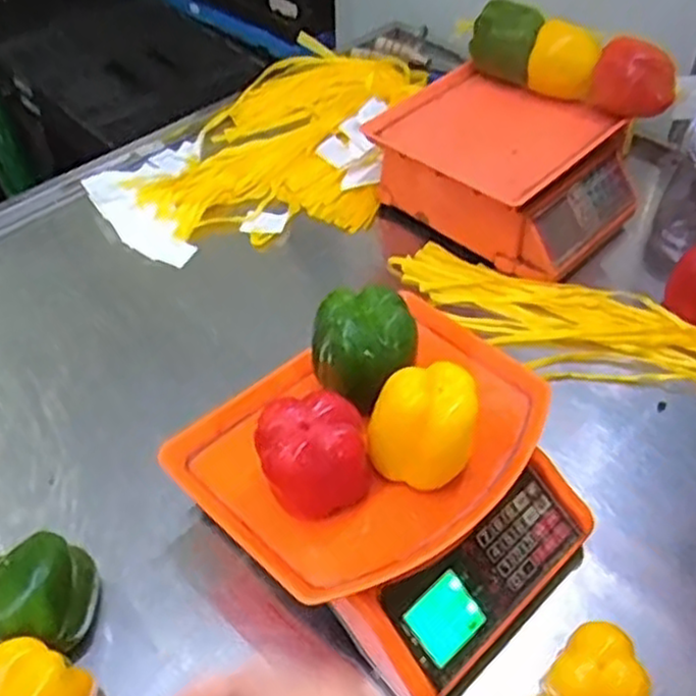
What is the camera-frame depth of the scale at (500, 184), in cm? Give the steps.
Edge pixels: (365, 125), (628, 220)
Actual span across the view ≈ 35.5 cm
Apparent span = √((628 − 365)² + (220 − 125)²) = 280 px
Focal length ≈ 750 px
Depth = focal length × actual span / apparent span = 750 × 35.5 / 280 = 95.1 cm
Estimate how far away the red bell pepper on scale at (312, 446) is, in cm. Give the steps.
Edge pixels: (314, 391), (314, 519)
Actual span across the view ≈ 9.6 cm
Apparent span = 519 − 391 = 128 px
Depth = focal length × actual span / apparent span = 750 × 9.6 / 128 = 56.2 cm
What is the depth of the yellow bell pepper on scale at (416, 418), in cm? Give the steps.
Edge pixels: (432, 363), (432, 491)
Actual span across the view ≈ 9.7 cm
Apparent span = 491 − 363 = 128 px
Depth = focal length × actual span / apparent span = 750 × 9.7 / 128 = 56.8 cm
